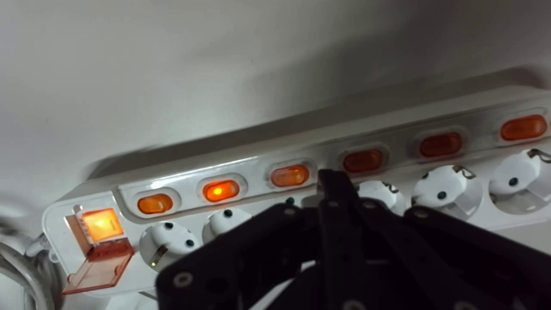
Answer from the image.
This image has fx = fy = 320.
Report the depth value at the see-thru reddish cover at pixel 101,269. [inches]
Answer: 7.5in
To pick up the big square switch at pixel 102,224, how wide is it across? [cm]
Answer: 2.5cm
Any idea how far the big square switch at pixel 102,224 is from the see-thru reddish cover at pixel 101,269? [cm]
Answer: 2.7cm
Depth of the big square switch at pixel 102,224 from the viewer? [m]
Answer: 0.199m
